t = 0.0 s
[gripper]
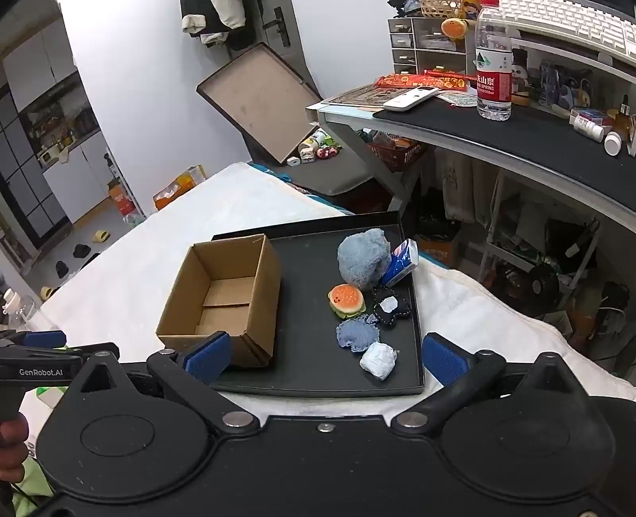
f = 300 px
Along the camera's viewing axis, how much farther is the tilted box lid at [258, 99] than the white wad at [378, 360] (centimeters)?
The difference in camera distance, the tilted box lid at [258, 99] minus the white wad at [378, 360], is 55.2 cm.

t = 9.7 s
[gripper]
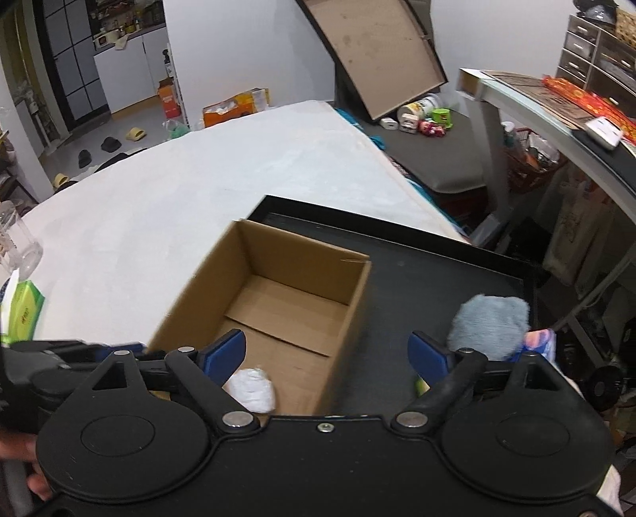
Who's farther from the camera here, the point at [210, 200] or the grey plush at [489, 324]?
For the point at [210, 200] versus the grey plush at [489, 324], the deeper object is the point at [210, 200].

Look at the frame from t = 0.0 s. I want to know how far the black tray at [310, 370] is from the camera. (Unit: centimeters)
The z-distance from the camera to the black tray at [310, 370] is 40.9 cm.

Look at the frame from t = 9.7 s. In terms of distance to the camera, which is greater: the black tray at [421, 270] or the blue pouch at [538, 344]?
Of the black tray at [421, 270] and the blue pouch at [538, 344], the more remote from the camera is the black tray.

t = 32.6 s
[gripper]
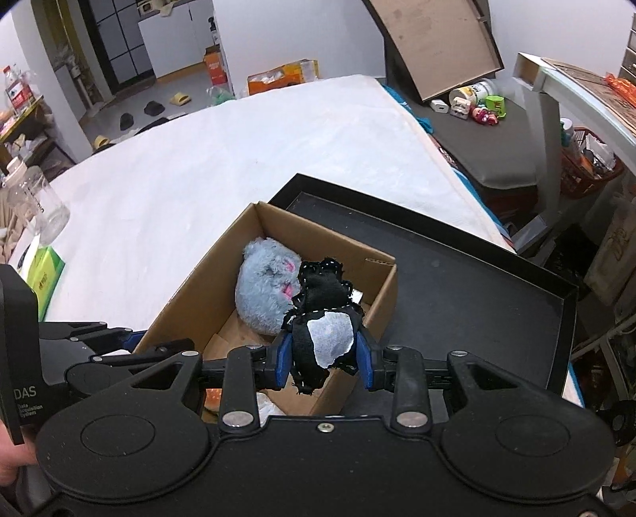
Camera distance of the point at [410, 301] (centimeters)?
Measured from the camera, the point at [410, 301] is 32.0 cm away.

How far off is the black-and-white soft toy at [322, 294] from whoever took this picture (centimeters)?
The black-and-white soft toy at [322, 294] is at a depth of 13.4 cm.

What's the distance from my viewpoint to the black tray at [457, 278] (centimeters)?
The range from the camera to the black tray at [457, 278] is 32.7 cm.

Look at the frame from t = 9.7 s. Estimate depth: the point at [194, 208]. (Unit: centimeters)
The camera is separated from the point at [194, 208] by 47.9 cm.

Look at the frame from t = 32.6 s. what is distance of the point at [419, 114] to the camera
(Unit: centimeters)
Along the camera's viewing axis, the point at [419, 114] is 59.3 cm out.

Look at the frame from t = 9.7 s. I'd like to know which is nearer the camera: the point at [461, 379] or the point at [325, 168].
Of the two, the point at [461, 379] and the point at [325, 168], the one nearest the camera is the point at [461, 379].

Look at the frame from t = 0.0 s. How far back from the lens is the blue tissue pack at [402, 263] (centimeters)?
The camera sees the blue tissue pack at [402, 263] at a depth of 44.3 cm.

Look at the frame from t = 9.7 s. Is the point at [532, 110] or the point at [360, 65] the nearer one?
Measured from the camera, the closer of the point at [532, 110] and the point at [360, 65] is the point at [532, 110].

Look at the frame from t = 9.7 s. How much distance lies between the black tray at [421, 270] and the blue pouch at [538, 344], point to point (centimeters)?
Going straight from the black tray at [421, 270] to the blue pouch at [538, 344] covers 18.4 cm.

